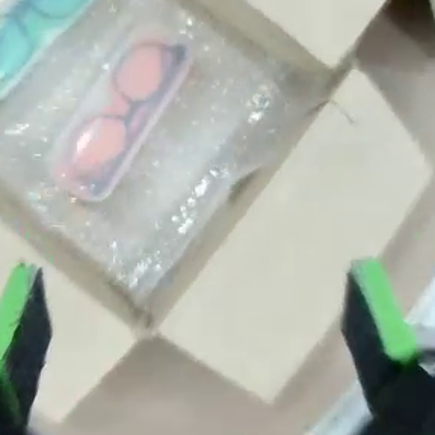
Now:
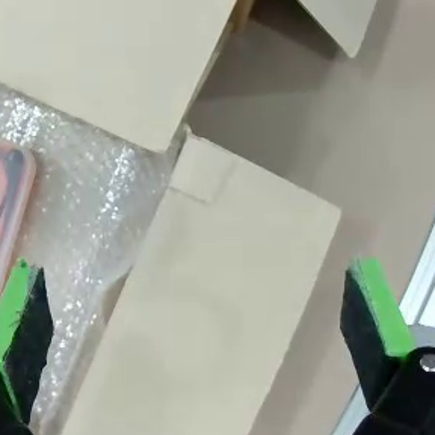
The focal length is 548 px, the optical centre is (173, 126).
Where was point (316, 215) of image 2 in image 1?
[422, 159]
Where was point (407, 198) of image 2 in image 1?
out of view
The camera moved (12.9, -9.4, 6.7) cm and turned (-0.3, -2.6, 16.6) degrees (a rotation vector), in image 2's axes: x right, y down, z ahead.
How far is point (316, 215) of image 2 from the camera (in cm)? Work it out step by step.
In image 1: (422, 159)
Lens distortion: too large to triangulate
Depth by eye ≈ 34.0 cm
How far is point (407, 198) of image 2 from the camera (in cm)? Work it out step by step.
In image 1: out of view, so can't triangulate
Depth by eye ≈ 41.2 cm
